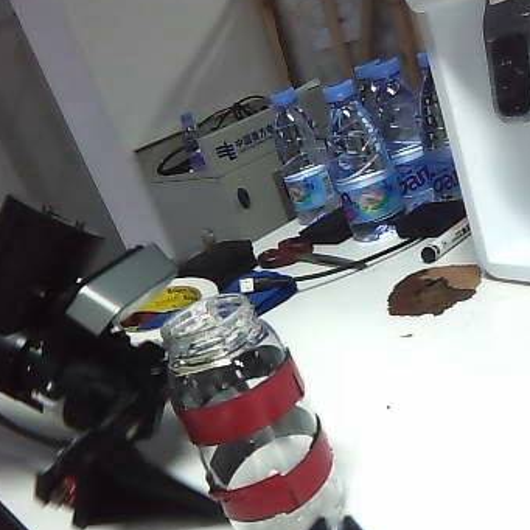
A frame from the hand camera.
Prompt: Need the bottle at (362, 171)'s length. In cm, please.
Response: 15.9 centimetres.

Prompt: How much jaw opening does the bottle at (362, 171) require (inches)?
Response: 2.4 inches.

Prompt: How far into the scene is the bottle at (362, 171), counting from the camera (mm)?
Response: 738 millimetres.

